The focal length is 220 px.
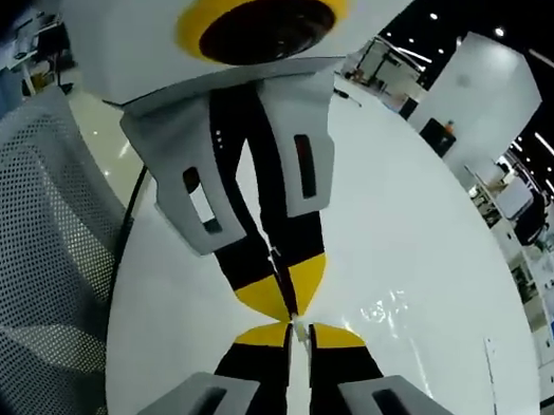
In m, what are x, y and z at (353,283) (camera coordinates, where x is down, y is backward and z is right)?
(0.091, -0.243, 0.090)

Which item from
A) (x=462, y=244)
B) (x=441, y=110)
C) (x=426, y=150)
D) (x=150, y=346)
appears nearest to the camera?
(x=150, y=346)

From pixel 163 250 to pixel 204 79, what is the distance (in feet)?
0.593

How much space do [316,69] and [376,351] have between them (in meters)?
0.259

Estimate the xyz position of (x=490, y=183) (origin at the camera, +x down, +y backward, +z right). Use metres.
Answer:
(-0.278, -1.534, 2.229)

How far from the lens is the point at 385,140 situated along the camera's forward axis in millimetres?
678

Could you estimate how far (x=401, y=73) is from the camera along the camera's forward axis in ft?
13.299

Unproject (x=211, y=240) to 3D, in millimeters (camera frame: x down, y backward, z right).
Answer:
(13, -85, -26)

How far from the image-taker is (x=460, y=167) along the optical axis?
1.828 m

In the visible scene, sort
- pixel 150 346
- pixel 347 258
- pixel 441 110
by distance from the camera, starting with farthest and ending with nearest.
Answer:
pixel 441 110
pixel 347 258
pixel 150 346

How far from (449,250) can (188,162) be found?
0.532 meters

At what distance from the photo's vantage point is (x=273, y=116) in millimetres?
74

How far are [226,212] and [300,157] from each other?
0.035 metres

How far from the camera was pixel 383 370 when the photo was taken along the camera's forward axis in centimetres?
17.4

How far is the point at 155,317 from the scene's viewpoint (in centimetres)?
14.8

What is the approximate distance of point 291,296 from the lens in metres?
0.110

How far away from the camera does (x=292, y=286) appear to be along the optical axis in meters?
0.106

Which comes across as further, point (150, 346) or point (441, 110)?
point (441, 110)

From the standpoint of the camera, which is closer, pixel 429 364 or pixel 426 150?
pixel 429 364

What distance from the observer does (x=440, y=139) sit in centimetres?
186.2

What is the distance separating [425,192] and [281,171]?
61.3cm

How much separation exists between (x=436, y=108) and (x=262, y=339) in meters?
3.015

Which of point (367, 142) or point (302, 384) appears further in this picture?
point (367, 142)
